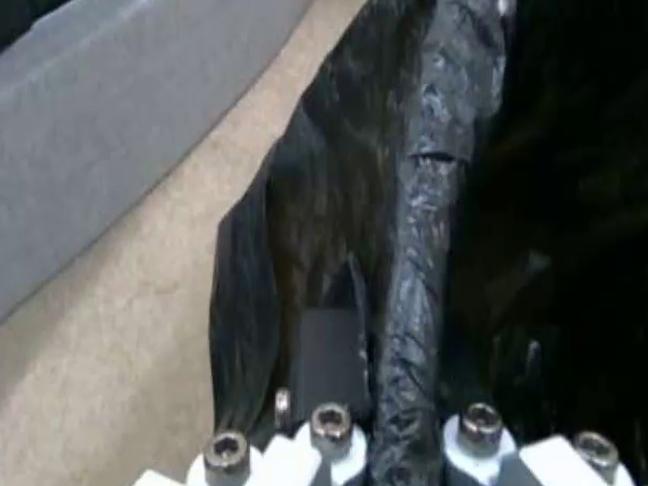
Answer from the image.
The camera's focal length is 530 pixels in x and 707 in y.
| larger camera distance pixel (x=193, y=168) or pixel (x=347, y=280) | pixel (x=193, y=168) |
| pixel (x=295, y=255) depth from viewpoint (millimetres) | 152 |
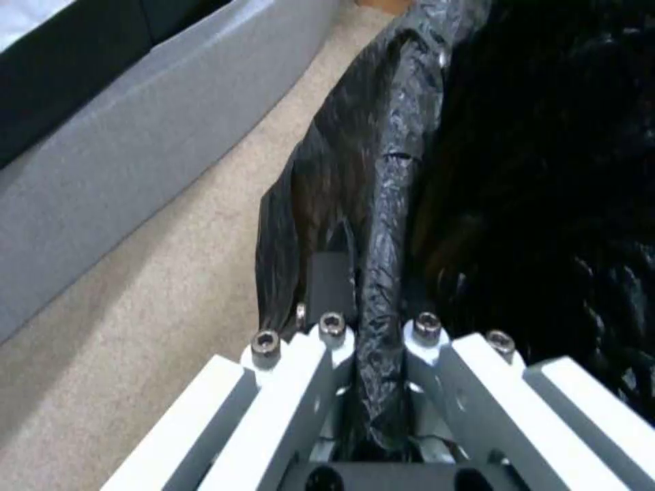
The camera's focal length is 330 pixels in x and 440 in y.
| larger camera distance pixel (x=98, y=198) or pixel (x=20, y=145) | pixel (x=98, y=198) |
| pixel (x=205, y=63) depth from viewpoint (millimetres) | 540 |
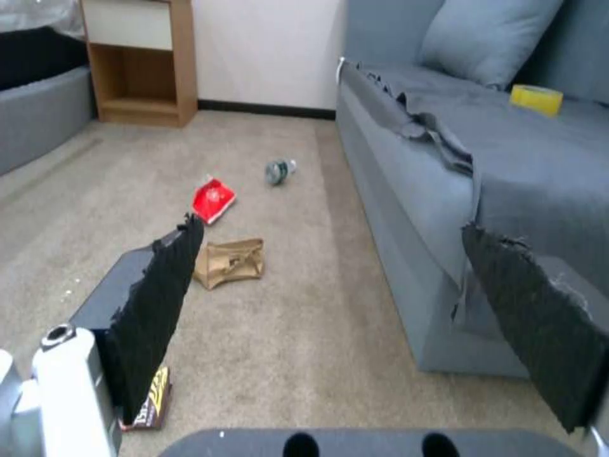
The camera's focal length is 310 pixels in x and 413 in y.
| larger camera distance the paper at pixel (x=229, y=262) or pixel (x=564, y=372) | paper at pixel (x=229, y=262) |
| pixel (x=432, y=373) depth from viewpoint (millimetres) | 601 |
